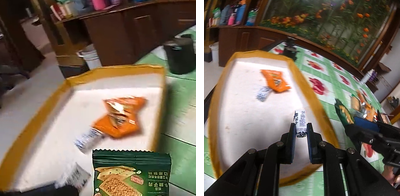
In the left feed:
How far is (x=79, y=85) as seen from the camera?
41.2 centimetres

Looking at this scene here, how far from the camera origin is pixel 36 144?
0.328 metres

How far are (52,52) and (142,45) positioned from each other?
273.6cm

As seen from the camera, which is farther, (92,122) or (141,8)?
(141,8)

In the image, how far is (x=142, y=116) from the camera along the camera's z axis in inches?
12.08

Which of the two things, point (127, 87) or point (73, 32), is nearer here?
point (127, 87)

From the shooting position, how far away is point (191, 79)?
1.169 ft

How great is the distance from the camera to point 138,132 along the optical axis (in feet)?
0.925

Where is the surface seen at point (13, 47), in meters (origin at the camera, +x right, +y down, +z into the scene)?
(-1.463, -0.936, 3.554)

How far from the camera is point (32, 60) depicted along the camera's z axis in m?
3.790

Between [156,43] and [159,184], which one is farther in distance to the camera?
[156,43]

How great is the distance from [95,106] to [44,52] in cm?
383.8

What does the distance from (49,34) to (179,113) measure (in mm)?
2271

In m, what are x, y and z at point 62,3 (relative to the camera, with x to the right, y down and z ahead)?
(-0.344, -0.895, 1.886)

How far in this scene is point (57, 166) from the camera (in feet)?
0.926

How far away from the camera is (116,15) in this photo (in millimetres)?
1488

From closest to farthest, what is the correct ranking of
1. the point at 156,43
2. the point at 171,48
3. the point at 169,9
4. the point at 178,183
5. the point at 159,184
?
the point at 159,184, the point at 178,183, the point at 171,48, the point at 169,9, the point at 156,43

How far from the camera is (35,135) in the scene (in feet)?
1.085

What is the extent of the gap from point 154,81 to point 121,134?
117 millimetres

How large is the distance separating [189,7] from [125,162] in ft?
4.530

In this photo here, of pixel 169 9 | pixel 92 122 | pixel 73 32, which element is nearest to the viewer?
pixel 92 122

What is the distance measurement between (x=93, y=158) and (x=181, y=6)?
140.8cm

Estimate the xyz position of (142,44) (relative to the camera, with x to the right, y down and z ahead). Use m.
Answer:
(0.318, -0.411, 1.571)
